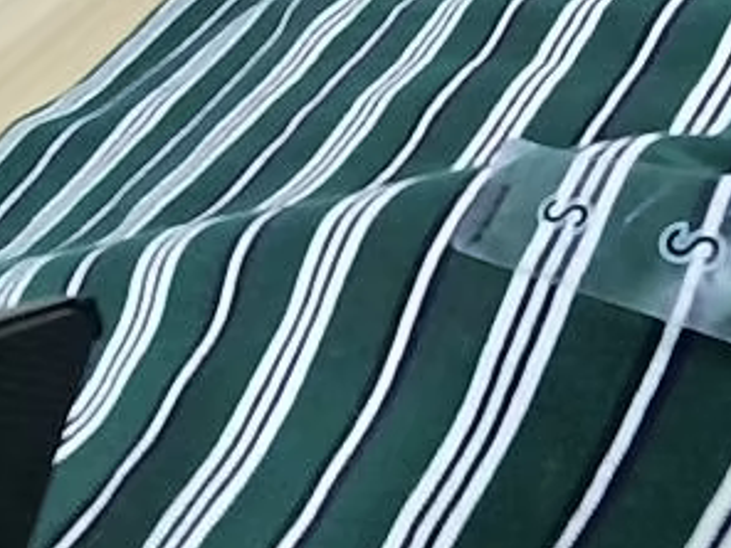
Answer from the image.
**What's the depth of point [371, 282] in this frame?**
Around 0.14 m

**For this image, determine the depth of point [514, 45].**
Around 0.19 m

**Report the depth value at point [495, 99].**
Around 0.18 m

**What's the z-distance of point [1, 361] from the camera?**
Around 0.08 m

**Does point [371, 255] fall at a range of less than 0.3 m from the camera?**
Yep

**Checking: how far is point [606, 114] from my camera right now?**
Around 0.15 m

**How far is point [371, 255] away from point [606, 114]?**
Around 0.06 m

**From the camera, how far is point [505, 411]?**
Around 0.12 m

